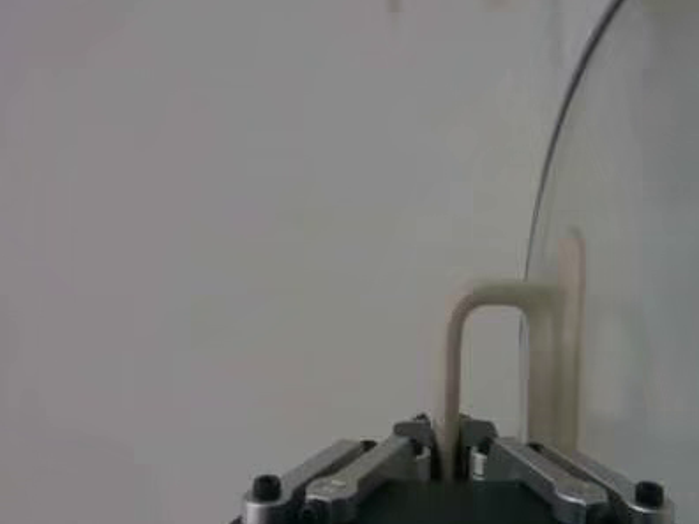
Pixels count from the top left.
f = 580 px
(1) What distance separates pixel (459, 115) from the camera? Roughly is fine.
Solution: ~60 centimetres.
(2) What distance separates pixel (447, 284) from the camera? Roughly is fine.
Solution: ~60 centimetres.
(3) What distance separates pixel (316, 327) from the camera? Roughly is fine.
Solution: ~61 centimetres.
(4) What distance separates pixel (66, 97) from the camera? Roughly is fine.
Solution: ~65 centimetres.
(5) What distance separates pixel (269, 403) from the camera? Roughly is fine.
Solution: ~62 centimetres.
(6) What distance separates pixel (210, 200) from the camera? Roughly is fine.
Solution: ~63 centimetres.
